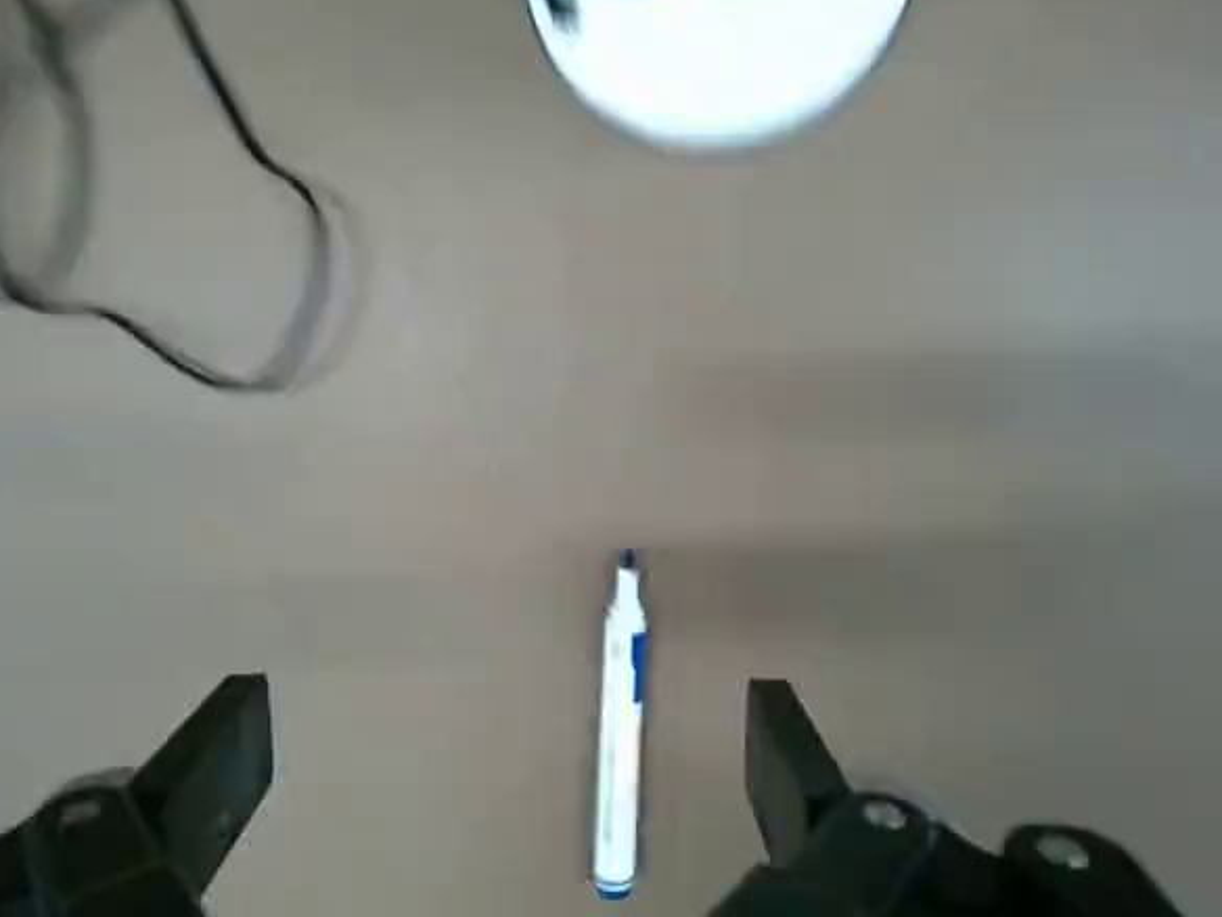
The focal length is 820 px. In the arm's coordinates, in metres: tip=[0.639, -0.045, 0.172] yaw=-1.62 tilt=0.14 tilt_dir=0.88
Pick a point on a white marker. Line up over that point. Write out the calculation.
White marker: at (624, 624)
Where the gripper would land: (591, 531)
Offset right in the image ≈ 0.014 m
Offset up in the image ≈ -0.036 m
Image right, in the arm's axes = (cos(yaw), sin(yaw)) = (cos(-1.62), sin(-1.62)) = (-0.049, -0.999)
Image up, in the arm's axes = (-sin(yaw), cos(yaw)) = (0.999, -0.049)
Move = offset right × image right + offset up × image up = 0.014 × (-0.049, -0.999) + (-0.036) × (0.999, -0.049) = (-0.037, -0.012) m
New position = tip + move = (0.639, -0.045) + (-0.037, -0.012) = (0.602, -0.057) m
Length of the move = √((-0.037)² + (-0.012)²) = 0.039 m
Lined up before the move (within 0.02 m)? 0.039 ≥ 0.02, so no
